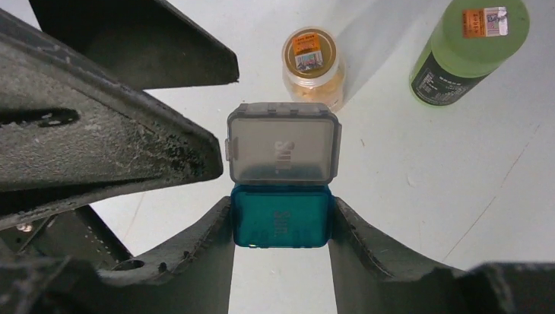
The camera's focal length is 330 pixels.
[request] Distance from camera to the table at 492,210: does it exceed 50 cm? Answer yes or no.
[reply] no
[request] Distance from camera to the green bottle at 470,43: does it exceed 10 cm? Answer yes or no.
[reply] yes
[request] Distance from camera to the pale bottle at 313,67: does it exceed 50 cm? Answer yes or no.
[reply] no
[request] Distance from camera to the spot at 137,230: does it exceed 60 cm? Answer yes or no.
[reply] no
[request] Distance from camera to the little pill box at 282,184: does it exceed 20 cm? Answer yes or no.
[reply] no
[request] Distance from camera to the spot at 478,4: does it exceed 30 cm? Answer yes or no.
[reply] no
